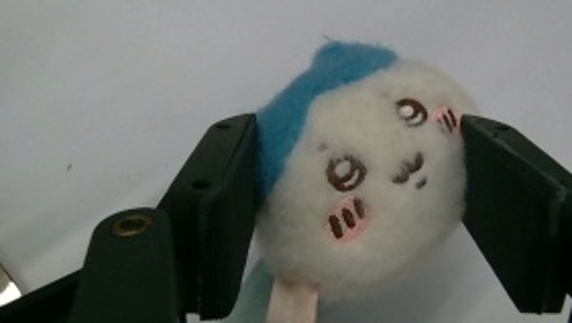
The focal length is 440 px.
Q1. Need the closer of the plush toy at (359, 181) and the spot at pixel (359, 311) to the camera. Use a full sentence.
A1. Between the plush toy at (359, 181) and the spot at pixel (359, 311), the one more in the foreground is the plush toy at (359, 181).

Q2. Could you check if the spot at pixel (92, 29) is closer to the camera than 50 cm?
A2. yep

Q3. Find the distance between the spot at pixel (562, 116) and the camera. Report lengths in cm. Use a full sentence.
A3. Looking through the camera, the spot at pixel (562, 116) is about 16.7 cm away.

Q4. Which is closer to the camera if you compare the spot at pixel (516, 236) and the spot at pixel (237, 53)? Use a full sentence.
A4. Weighing the spot at pixel (516, 236) against the spot at pixel (237, 53) for camera distance, the nearer is the spot at pixel (516, 236).

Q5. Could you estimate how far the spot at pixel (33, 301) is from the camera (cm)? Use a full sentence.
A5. The range from the camera to the spot at pixel (33, 301) is 6.7 cm.

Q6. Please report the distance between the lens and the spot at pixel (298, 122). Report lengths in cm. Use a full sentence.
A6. Along the camera's viewing axis, the spot at pixel (298, 122) is 8.5 cm out.

